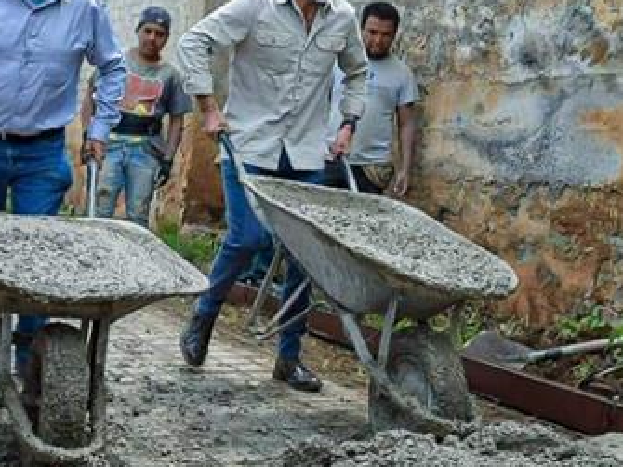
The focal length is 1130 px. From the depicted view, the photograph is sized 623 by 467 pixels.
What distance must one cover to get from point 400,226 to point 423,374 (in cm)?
65

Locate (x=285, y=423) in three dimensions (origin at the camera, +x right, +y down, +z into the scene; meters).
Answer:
(-0.09, 0.67, 4.07)

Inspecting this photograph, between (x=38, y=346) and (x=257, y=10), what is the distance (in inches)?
71.8

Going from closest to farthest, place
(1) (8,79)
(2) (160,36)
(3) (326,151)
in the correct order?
(1) (8,79) < (3) (326,151) < (2) (160,36)

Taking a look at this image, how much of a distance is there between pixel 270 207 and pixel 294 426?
785 mm

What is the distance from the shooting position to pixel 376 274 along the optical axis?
347 centimetres

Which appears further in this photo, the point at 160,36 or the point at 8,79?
the point at 160,36

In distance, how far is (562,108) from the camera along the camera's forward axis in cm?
534

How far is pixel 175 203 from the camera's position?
372 inches

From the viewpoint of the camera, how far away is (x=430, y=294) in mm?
3434

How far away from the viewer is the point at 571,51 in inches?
209

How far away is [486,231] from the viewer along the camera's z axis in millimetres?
5844

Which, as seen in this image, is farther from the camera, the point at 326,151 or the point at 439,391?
the point at 326,151

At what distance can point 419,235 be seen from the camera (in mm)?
3959

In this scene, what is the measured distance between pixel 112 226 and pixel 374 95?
2.65m

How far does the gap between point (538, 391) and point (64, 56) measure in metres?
2.20

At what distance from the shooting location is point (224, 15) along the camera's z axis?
450 cm

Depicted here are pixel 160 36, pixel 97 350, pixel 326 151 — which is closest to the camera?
pixel 97 350

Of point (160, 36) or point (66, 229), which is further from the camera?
point (160, 36)

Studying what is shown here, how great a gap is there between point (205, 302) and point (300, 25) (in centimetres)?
121

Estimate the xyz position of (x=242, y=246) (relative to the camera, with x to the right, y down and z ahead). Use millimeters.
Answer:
(-273, 51, 4545)

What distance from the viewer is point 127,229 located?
3.70 meters

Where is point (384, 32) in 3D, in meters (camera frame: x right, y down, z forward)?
(0.39, -1.07, 6.03)
